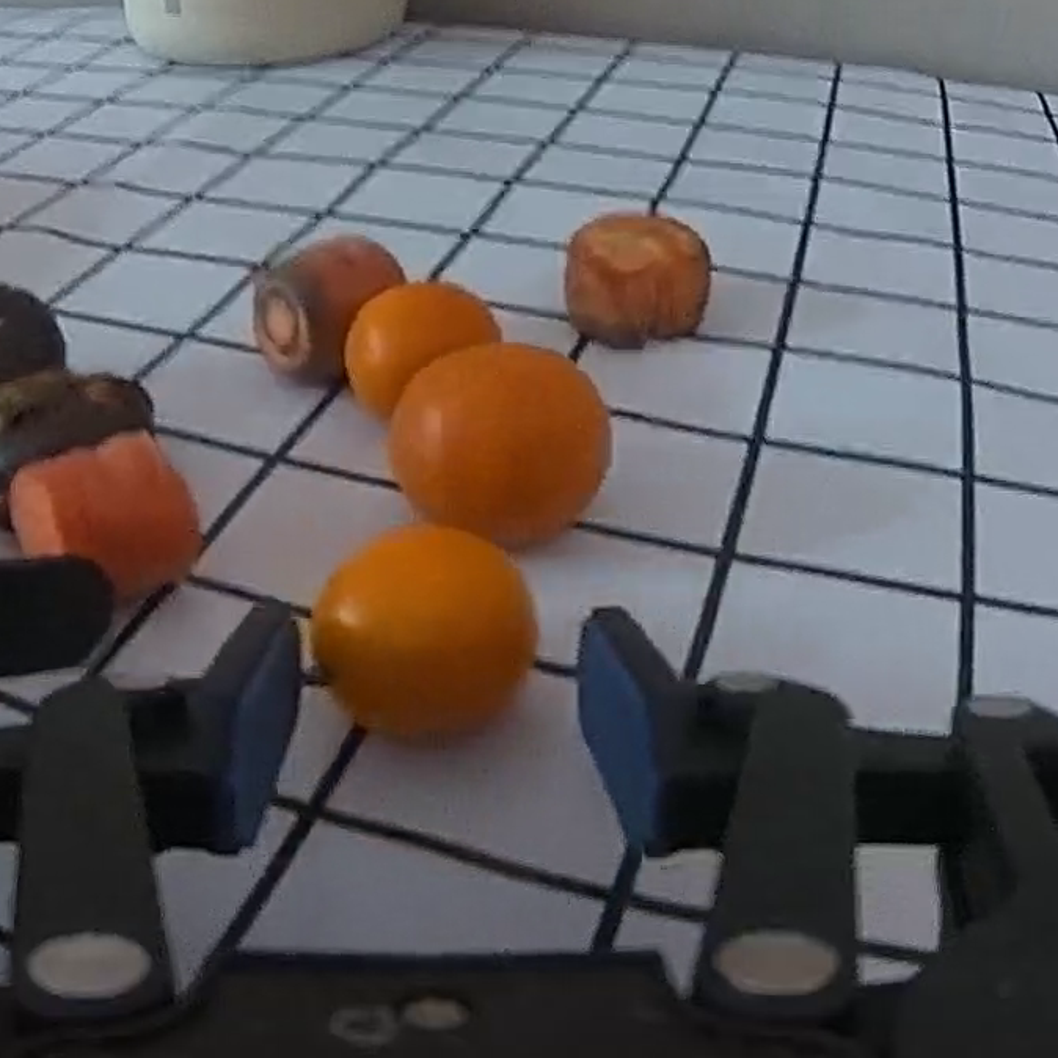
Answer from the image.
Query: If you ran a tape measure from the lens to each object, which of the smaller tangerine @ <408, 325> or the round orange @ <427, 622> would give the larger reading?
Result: the smaller tangerine
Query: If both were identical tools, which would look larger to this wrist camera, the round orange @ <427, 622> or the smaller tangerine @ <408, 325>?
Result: the round orange
